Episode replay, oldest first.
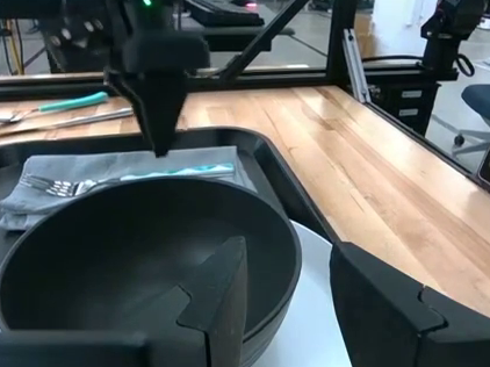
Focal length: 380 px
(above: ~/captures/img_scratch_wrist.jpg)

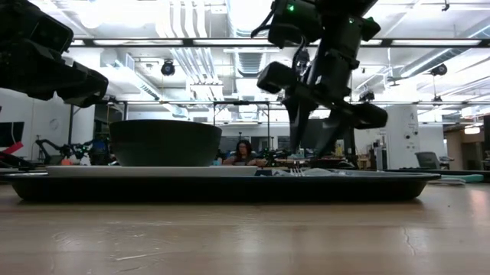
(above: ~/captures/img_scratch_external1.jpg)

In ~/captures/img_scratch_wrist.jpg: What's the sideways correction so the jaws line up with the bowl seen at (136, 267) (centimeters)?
left 9.5cm
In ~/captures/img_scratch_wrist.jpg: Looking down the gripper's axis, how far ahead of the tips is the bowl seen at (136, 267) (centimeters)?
~13.4cm
